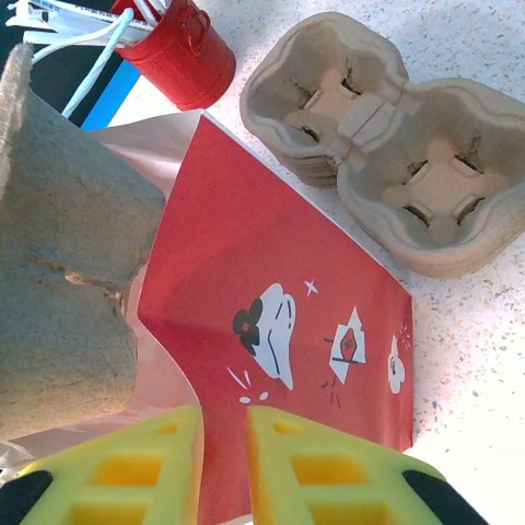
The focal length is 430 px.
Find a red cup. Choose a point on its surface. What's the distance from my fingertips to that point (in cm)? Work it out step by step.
Where the fingertips would meet: at (224, 425), depth ≈ 9.3 cm
Red cup: at (184, 57), depth ≈ 43.2 cm
Forward = object depth - fingertip depth = 43.2 - 9.3 = 33.9 cm
Right of the fingertips ≈ -3.6 cm
Down from the fingertips ≈ -24.7 cm
Distance = √(forward² + right² + down²) = √(33.9² + (-3.6)² + (-24.7)²) = 42.1 cm
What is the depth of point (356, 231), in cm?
35.7
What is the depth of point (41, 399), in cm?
8.3
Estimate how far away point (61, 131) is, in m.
0.086
